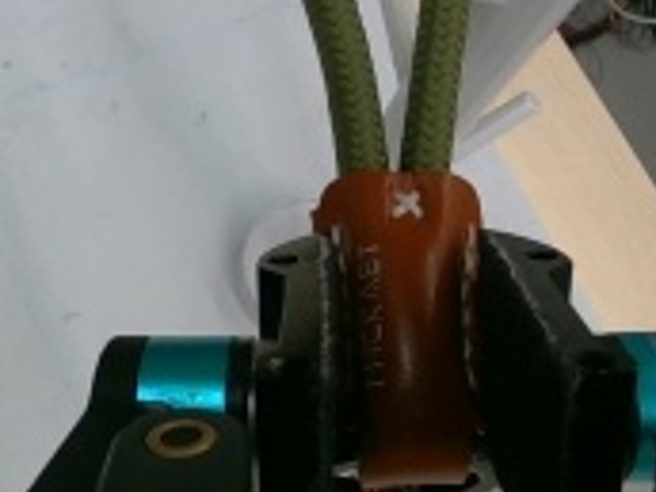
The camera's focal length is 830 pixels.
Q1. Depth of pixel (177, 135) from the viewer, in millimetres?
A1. 335 mm.

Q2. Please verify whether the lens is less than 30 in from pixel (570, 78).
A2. Yes.

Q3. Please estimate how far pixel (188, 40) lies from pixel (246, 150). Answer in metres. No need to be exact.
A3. 0.06 m.

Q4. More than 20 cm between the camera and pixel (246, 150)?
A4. Yes.

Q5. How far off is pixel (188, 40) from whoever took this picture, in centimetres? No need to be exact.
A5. 35 cm.

